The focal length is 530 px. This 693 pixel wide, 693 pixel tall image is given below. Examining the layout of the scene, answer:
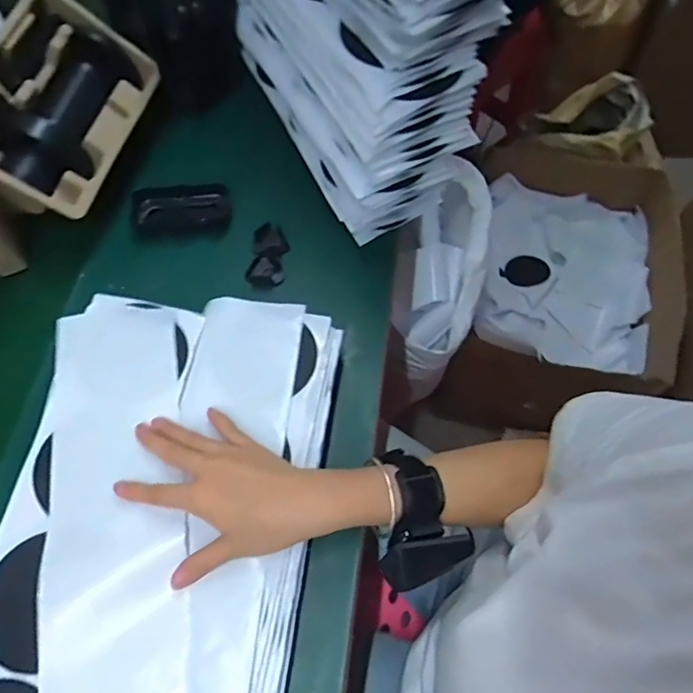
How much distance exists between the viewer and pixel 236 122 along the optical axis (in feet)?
2.18

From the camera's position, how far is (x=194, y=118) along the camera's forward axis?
2.223ft

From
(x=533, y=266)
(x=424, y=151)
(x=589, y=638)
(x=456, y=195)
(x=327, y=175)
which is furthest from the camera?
(x=533, y=266)

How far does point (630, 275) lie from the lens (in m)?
1.16

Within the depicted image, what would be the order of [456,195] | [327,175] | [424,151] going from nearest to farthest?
1. [424,151]
2. [327,175]
3. [456,195]

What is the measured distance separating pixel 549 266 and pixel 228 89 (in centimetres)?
80.9

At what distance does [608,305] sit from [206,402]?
3.204ft

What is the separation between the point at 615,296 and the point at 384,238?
0.76 metres

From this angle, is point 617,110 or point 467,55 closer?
point 467,55

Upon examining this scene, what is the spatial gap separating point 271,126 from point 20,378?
437mm

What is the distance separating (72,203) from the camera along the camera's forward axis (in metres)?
0.54

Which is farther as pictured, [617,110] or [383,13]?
[617,110]

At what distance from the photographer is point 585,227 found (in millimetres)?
1211

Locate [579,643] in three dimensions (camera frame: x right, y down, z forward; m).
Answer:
(0.102, 0.130, 0.231)

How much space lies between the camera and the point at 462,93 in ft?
1.54

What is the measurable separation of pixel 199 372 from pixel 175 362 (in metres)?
0.03

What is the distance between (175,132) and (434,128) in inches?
14.06

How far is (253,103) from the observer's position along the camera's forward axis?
67.0 centimetres

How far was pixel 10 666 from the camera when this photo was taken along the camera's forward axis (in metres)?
0.37

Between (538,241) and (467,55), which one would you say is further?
(538,241)

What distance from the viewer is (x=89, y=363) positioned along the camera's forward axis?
18.56 inches

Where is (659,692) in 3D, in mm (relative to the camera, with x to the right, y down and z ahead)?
(118, 130, 200)

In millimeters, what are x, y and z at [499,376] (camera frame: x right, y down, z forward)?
(311, 60, 1074)
